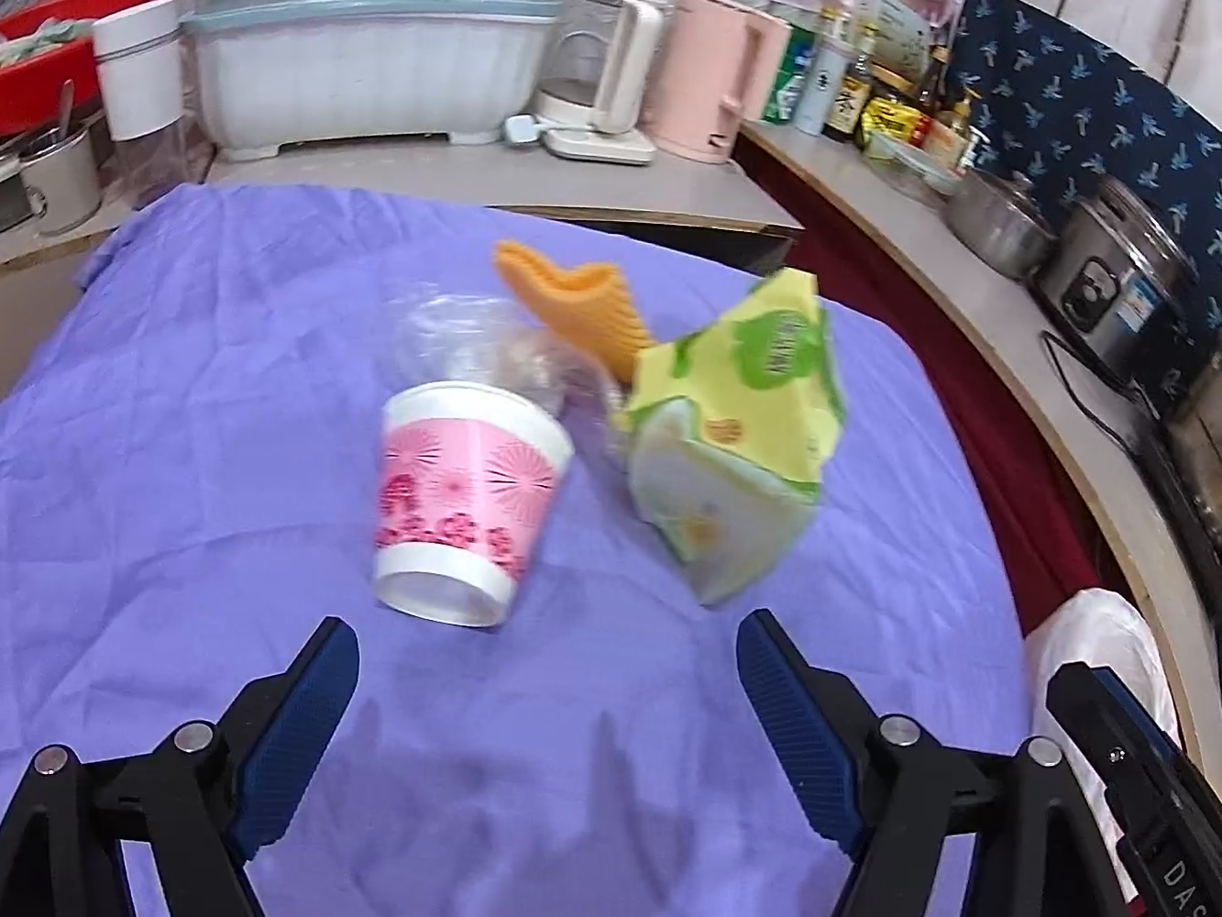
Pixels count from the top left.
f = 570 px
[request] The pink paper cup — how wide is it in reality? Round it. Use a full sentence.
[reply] In reality, the pink paper cup is 7 cm wide.
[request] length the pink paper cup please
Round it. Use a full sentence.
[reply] The estimate for the length of the pink paper cup is 10 cm.
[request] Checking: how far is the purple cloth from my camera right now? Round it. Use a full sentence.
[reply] The distance between the lens and the purple cloth is 17 cm.
